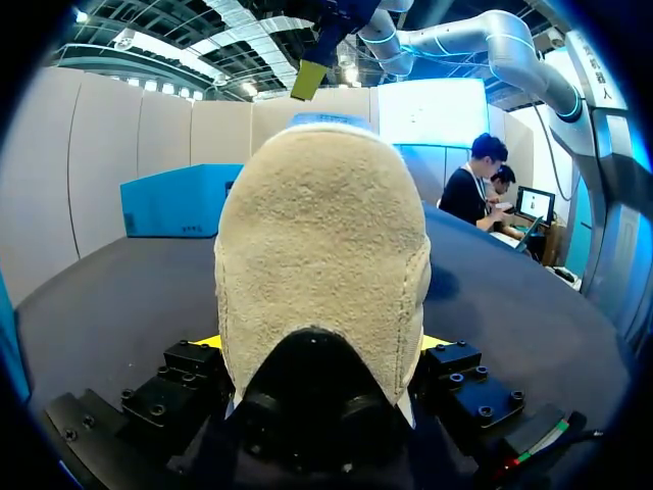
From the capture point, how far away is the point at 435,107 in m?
1.339

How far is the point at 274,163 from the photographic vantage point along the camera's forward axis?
0.056 meters

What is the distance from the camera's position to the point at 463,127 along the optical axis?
1.222 metres

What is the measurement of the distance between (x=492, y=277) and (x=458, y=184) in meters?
1.104

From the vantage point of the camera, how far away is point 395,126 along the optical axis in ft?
5.564

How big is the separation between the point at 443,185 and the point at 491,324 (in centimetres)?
219.9

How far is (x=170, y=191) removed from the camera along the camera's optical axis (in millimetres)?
339

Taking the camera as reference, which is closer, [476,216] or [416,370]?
[416,370]

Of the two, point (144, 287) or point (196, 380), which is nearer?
point (196, 380)

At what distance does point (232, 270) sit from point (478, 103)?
1.932m

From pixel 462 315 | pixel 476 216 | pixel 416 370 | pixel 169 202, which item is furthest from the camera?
pixel 476 216

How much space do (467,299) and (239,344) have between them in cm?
21.7

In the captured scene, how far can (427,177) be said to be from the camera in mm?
1926

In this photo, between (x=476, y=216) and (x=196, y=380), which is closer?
(x=196, y=380)

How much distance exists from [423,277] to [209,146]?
2800mm

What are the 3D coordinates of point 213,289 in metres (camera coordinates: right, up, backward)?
(-0.116, -0.041, -0.204)

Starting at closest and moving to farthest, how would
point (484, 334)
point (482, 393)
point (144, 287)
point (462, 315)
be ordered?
1. point (482, 393)
2. point (484, 334)
3. point (462, 315)
4. point (144, 287)

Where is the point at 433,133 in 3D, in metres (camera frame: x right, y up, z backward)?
(0.909, 0.976, -1.443)

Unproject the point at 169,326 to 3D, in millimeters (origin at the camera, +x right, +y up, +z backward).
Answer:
(-131, -64, -140)

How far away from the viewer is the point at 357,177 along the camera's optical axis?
5.7 centimetres

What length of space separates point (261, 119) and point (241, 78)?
2.725m

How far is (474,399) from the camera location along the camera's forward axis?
0.040 metres

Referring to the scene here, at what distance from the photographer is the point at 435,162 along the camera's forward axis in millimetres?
1860
